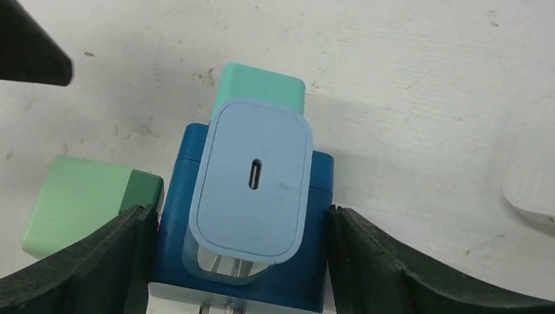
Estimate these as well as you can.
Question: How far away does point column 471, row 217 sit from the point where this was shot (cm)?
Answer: 21.7 centimeters

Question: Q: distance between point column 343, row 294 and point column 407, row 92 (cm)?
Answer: 16.2 centimeters

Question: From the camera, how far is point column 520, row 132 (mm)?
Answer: 211 millimeters

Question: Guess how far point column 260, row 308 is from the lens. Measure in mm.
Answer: 135 millimeters

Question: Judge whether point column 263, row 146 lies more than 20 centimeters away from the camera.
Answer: No

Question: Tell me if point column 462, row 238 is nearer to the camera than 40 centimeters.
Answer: Yes

